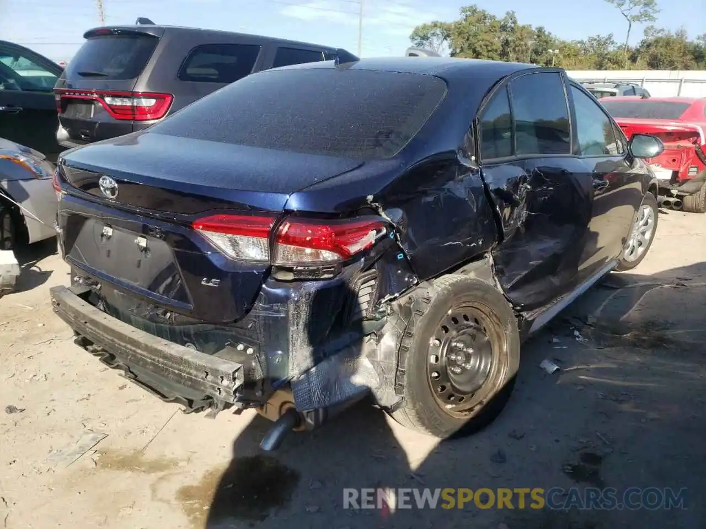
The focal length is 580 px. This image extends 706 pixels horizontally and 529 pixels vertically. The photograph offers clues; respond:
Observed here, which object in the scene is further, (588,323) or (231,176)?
(588,323)

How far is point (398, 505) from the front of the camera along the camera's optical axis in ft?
8.38

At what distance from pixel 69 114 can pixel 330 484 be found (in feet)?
16.8

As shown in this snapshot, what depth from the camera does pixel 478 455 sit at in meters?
2.88

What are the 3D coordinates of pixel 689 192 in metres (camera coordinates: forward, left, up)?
(7.89, -4.59, 0.98)

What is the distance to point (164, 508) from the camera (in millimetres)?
2520

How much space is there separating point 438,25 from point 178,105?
170 feet

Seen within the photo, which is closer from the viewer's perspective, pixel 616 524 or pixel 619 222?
pixel 616 524

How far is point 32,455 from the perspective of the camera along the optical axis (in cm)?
284

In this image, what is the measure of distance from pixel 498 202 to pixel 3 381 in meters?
3.07

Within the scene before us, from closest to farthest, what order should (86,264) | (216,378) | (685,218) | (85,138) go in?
(216,378)
(86,264)
(85,138)
(685,218)

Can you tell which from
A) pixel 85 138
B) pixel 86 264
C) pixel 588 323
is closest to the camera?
pixel 86 264

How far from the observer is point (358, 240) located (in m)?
2.20

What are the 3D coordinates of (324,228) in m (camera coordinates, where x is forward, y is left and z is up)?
(2.11, 0.11, 0.13)

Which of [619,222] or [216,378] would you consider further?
[619,222]

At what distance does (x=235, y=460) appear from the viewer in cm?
284

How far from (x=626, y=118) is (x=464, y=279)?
6880 mm

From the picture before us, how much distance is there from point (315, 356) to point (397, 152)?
0.95 m

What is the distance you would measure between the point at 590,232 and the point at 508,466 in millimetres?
1850

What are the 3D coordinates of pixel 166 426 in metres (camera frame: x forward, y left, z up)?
(3.09, 0.99, -0.87)

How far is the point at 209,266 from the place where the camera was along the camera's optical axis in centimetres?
215

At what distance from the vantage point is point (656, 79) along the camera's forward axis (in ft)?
99.0

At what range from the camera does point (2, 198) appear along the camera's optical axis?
5051 millimetres
